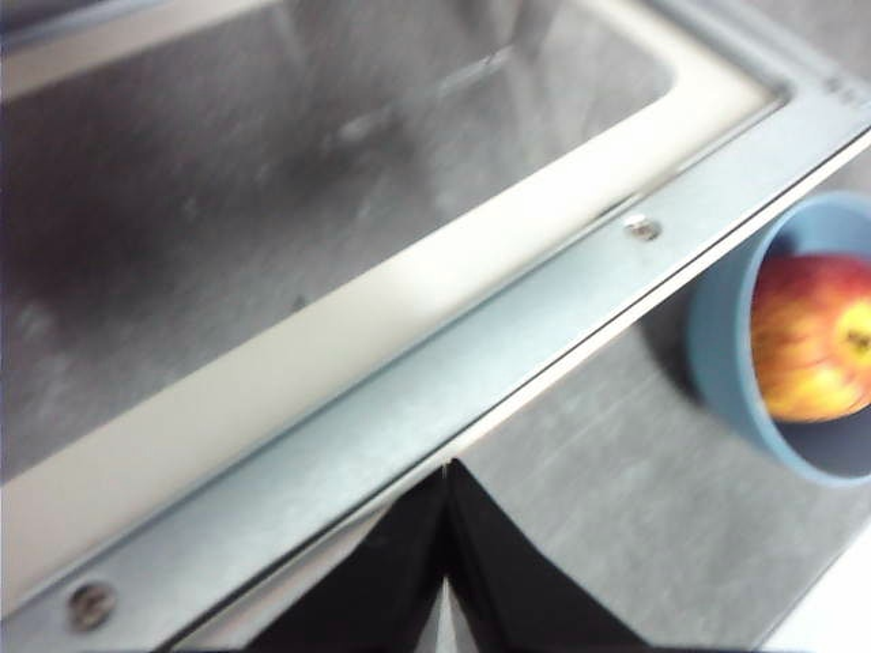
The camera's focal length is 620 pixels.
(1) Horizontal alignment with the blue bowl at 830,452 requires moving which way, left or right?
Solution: right
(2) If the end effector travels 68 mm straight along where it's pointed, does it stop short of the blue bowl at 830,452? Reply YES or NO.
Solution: YES
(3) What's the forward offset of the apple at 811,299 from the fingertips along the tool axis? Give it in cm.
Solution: 12.9 cm
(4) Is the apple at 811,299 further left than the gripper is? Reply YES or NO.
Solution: NO
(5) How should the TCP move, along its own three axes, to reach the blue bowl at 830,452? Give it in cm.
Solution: right by 16.4 cm / down by 7.3 cm / forward by 12.6 cm
